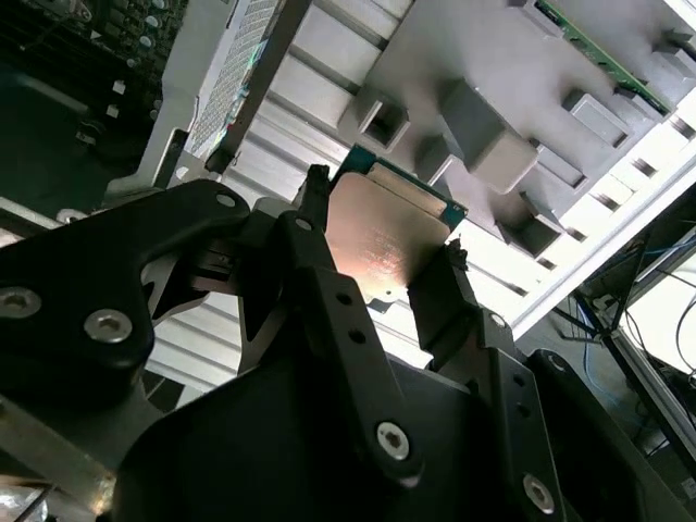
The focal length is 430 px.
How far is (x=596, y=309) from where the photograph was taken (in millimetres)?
1507

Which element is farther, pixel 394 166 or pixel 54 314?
pixel 394 166

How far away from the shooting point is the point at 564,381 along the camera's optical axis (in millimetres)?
104

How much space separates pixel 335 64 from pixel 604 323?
1136 millimetres

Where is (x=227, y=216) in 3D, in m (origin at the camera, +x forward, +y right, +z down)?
(0.100, -0.027, -0.010)

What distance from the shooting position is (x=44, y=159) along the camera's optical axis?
28.4 centimetres

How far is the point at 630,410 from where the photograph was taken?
1.830m

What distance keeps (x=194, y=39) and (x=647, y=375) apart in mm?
1316

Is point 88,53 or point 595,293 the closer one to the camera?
point 88,53

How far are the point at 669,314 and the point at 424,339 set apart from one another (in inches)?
63.50

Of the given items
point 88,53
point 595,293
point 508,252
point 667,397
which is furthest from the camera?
point 595,293

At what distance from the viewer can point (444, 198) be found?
0.460 ft

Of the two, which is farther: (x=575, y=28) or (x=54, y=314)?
(x=575, y=28)

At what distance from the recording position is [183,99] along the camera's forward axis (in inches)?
7.61

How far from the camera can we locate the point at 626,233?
0.409 m

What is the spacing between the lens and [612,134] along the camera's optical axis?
0.343 meters

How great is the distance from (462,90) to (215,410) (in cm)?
31.9

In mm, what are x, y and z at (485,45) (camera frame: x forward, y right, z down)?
(321, 104, -160)

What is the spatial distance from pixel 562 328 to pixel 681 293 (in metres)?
0.390

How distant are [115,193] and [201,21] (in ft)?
0.350

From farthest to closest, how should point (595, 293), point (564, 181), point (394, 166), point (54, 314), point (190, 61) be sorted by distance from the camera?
1. point (595, 293)
2. point (564, 181)
3. point (190, 61)
4. point (394, 166)
5. point (54, 314)

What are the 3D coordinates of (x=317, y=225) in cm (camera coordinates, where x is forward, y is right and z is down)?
(11.1, -0.7, -0.9)

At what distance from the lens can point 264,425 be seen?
6.3 cm
